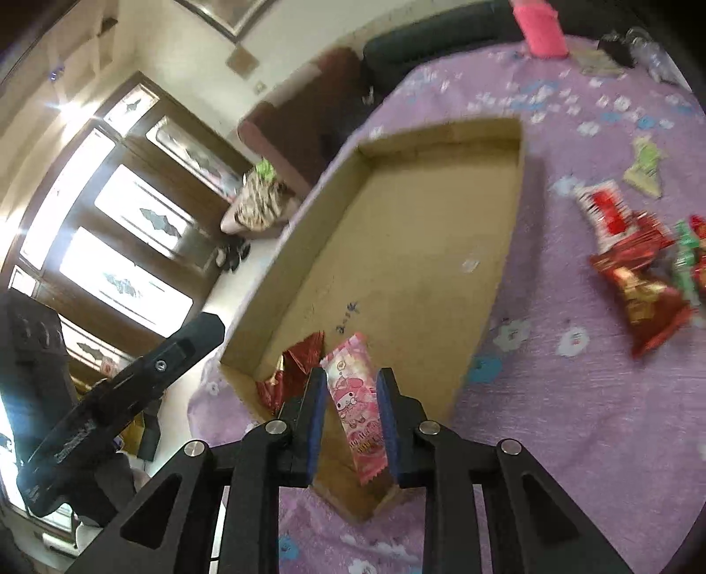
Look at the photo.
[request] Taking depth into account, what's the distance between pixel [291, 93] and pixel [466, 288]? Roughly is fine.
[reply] 1.40 metres
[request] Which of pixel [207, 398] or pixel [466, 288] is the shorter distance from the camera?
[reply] Pixel [466, 288]
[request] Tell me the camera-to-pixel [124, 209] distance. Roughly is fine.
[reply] 1.95 metres
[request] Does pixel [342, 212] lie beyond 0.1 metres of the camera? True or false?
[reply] True
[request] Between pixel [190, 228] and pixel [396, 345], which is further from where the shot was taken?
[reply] Pixel [190, 228]
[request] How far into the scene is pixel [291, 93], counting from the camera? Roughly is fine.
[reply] 1.03 metres
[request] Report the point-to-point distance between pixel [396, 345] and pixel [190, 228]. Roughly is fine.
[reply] 3.10 metres
